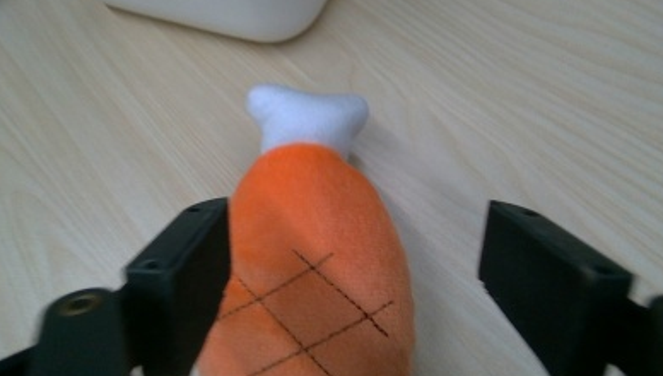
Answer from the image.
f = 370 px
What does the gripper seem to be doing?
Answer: It seems to be lining up to grasp the soft toy between its open jaws.
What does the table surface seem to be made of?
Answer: It seems to be made of light wood or a wood-grain laminate.
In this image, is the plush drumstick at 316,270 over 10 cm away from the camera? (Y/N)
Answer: Y.
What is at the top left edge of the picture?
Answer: It is part of a smooth white object with a rounded corner.
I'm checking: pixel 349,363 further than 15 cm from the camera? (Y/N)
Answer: N.
